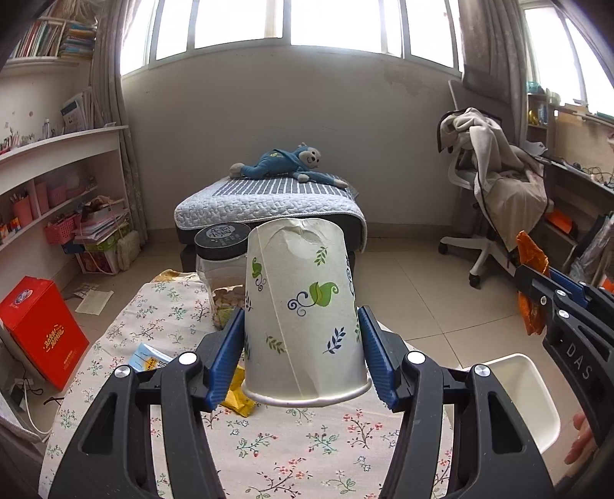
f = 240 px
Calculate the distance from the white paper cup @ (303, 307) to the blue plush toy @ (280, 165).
86.8 centimeters
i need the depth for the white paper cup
8.8 centimeters
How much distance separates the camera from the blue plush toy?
87.2 centimeters
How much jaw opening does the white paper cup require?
5.0 centimeters
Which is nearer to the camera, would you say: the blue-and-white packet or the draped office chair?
the blue-and-white packet
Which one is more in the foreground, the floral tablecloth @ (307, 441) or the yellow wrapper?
the floral tablecloth
